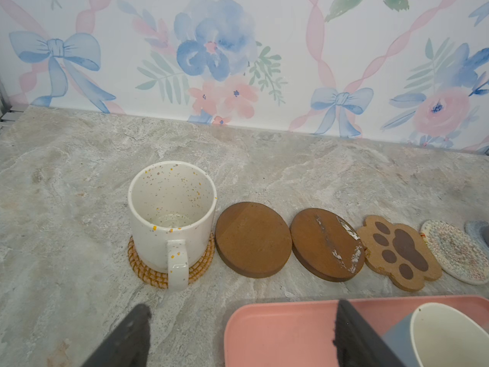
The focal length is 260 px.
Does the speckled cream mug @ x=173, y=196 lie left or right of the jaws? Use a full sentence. Relative to the gripper, the speckled cream mug @ x=173, y=196 is on the left.
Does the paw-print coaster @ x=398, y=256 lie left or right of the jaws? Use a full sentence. Relative to the gripper, the paw-print coaster @ x=398, y=256 is on the right.
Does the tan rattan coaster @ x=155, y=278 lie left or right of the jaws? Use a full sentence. Relative to the gripper, the tan rattan coaster @ x=155, y=278 is on the left.
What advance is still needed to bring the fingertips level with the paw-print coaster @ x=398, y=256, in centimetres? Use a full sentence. Looking down the gripper's axis, the fingertips are behind the paw-print coaster @ x=398, y=256 by 22.3 cm.
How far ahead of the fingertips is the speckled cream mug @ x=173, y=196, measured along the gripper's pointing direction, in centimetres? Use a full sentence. In the pointing direction, the distance still to close between the jaws and the speckled cream mug @ x=173, y=196 is 21.4 cm.
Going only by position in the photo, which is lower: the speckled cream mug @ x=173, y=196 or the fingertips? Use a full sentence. The fingertips are lower in the photo.
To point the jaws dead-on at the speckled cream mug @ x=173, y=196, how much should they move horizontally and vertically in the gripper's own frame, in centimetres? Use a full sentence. The alignment correction needed for the speckled cream mug @ x=173, y=196 in the gripper frame is 8.3 cm to the left and 9.2 cm down.
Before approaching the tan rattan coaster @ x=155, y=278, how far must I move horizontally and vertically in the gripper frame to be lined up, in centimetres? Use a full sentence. The sideways and vertical offset from the gripper's axis to the tan rattan coaster @ x=155, y=278 is 9.5 cm to the left and 15.4 cm down.
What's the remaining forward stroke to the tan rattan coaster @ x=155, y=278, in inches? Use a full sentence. The approach depth from the fingertips to the tan rattan coaster @ x=155, y=278 is about 5.8 in.
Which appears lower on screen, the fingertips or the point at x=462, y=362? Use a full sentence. The point at x=462, y=362 is lower in the image.
